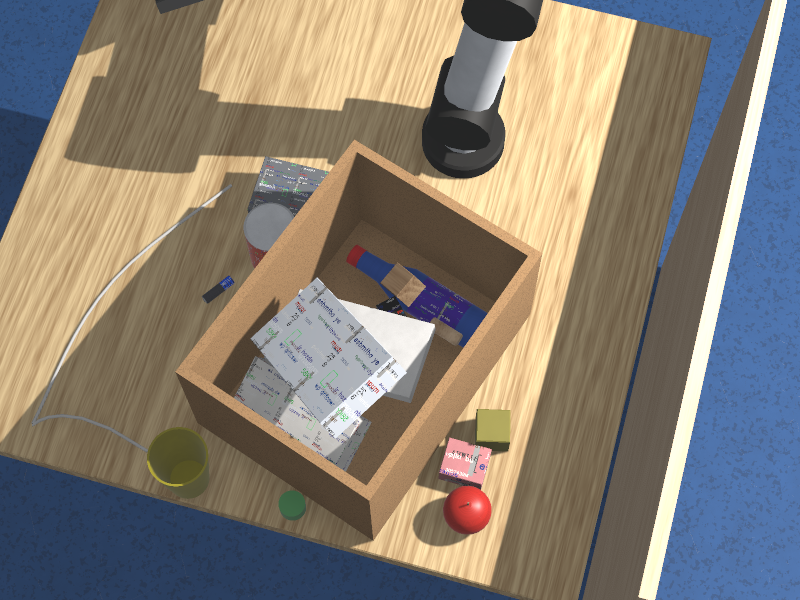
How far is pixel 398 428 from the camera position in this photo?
2.153 meters

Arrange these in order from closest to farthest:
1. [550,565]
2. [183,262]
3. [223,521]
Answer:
1. [550,565]
2. [183,262]
3. [223,521]

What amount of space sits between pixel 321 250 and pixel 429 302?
0.560 feet

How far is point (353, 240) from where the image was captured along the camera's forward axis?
7.415 ft

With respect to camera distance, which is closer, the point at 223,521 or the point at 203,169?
the point at 203,169

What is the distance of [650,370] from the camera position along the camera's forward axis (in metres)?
2.707

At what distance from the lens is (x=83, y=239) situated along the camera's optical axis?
7.437ft

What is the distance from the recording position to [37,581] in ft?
9.794

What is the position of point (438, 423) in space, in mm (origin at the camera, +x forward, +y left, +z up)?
(2033, -51, -163)

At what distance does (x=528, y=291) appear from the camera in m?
2.087

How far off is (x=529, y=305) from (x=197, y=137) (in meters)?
0.575

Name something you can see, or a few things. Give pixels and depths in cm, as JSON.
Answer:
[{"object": "box", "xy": [327, 357], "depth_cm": 195.8}, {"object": "block", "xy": [493, 429], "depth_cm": 210.6}]

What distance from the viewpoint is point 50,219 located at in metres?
2.279

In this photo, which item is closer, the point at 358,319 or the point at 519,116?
the point at 358,319

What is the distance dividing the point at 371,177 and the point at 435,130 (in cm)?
14.2

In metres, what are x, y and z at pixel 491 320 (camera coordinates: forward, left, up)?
(1.980, -0.118, -0.026)

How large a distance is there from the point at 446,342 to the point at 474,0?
1.773 feet

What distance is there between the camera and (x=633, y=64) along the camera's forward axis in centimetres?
237.0
